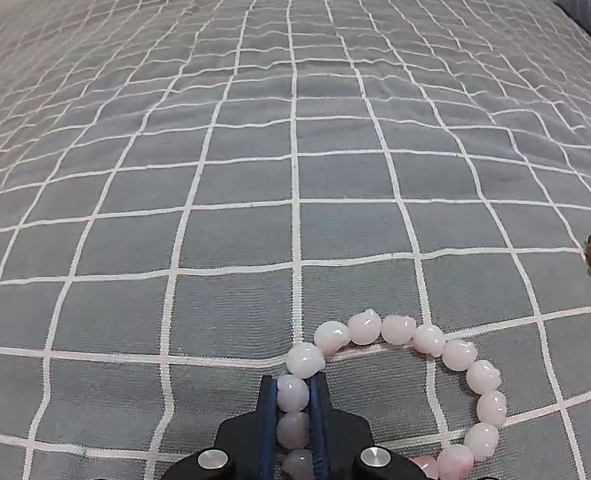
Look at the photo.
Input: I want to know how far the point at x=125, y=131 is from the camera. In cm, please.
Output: Roughly 22.5 centimeters.
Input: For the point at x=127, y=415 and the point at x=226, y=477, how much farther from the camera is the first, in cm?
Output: My estimate is 3.7 centimeters.
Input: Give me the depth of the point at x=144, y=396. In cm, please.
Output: I'd estimate 10.8 centimeters.
